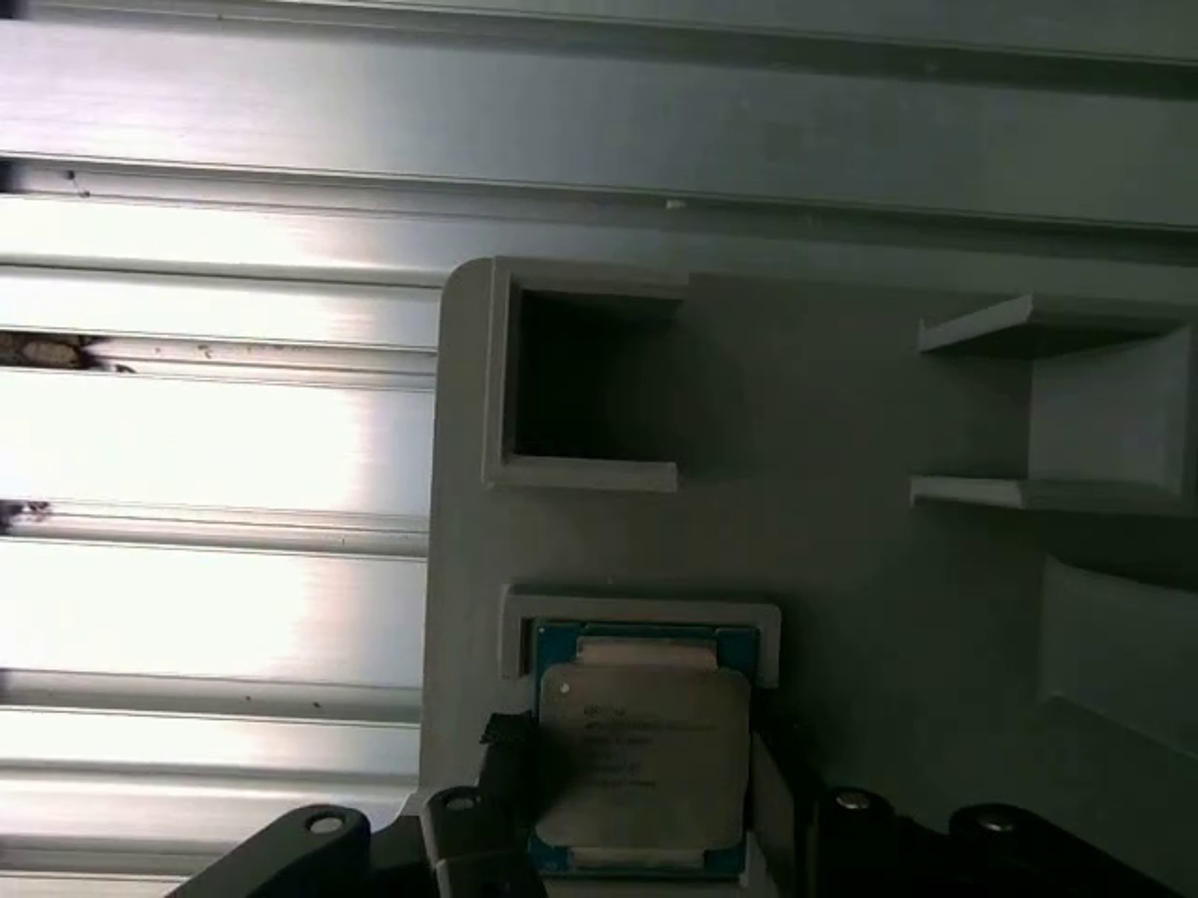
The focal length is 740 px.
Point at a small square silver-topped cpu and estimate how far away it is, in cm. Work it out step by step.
Location: (646, 743)
Endpoints: (541, 763), (747, 769)
Apparent span = √((747 − 541)² + (769 − 763)²) = 206 px
Physical span ≈ 4.2 cm
Depth = focal length × physical span / apparent span = 740 × 4.2 / 206 = 15.1 cm
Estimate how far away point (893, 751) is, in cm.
17.0
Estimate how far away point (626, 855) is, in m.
0.151
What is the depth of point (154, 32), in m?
0.167
